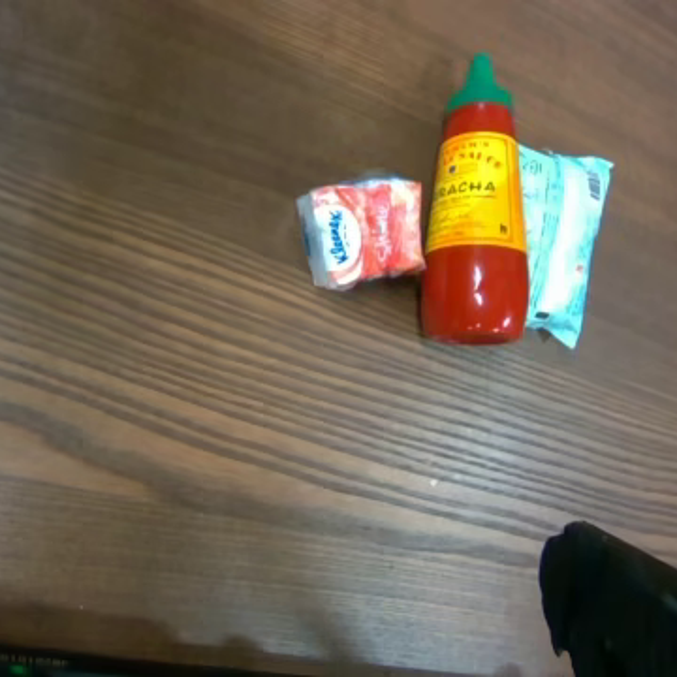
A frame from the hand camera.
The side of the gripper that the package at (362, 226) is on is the right.
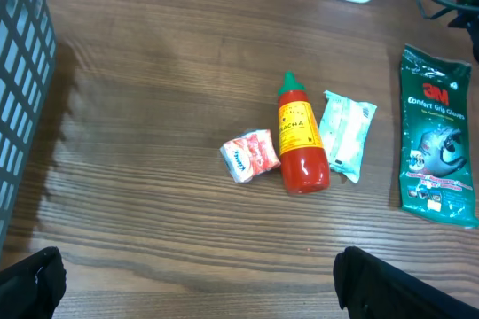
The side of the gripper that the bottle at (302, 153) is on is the right.
